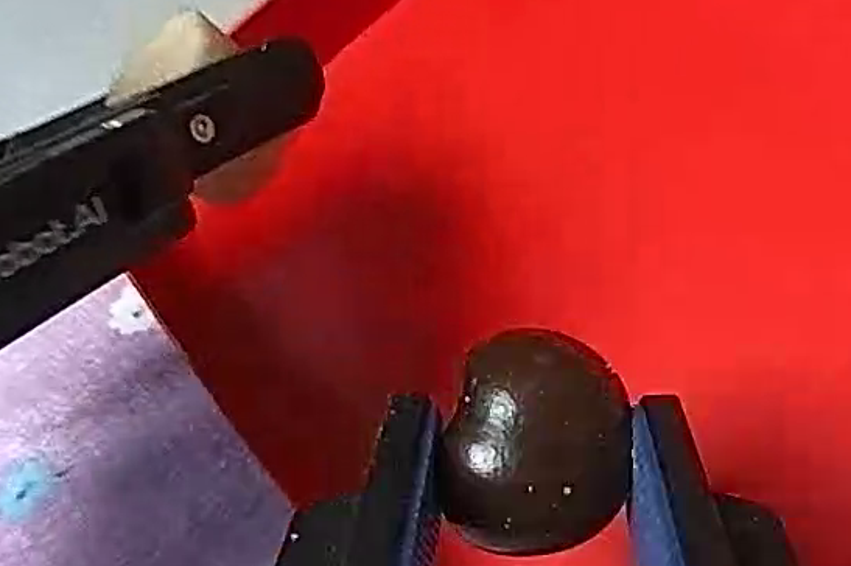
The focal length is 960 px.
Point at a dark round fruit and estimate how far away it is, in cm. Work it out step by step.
Position in the image: (532, 471)
Opposite edges: (533, 330), (533, 554)
Span in pixels = 554 - 330 = 224 px
Real span ~ 2.8 cm
Depth = focal length * real span / span in pixels = 960 * 2.8 / 224 = 12.0 cm
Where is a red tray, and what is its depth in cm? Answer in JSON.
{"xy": [791, 100], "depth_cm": 22.9}
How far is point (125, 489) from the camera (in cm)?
22.1
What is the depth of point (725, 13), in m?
0.26
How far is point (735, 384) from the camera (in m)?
0.19
